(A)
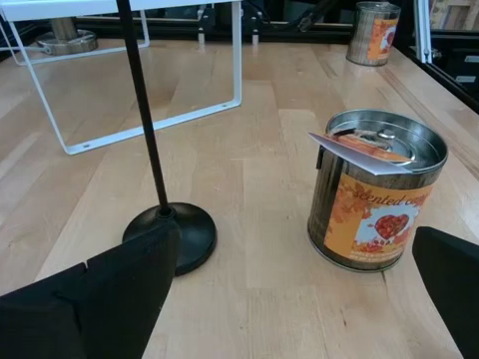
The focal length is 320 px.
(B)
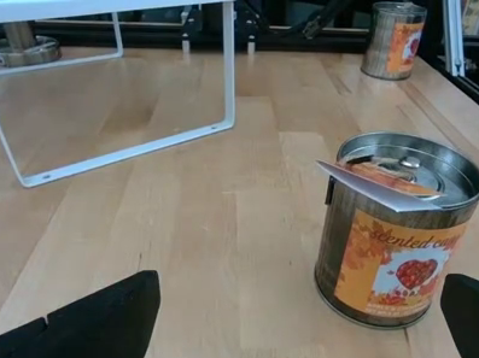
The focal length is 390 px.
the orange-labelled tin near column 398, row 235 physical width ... 7.0 centimeters
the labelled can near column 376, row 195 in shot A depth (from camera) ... 18.6 centimeters
